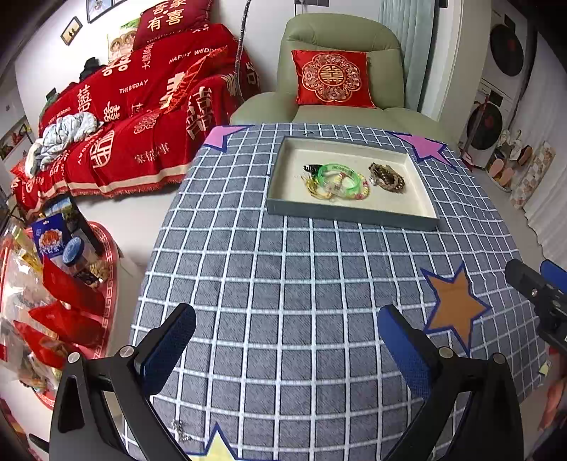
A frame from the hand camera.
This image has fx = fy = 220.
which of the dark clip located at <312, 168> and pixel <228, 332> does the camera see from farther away the dark clip located at <312, 168>
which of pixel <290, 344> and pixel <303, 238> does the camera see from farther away pixel <303, 238>
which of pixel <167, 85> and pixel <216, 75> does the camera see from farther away pixel <167, 85>
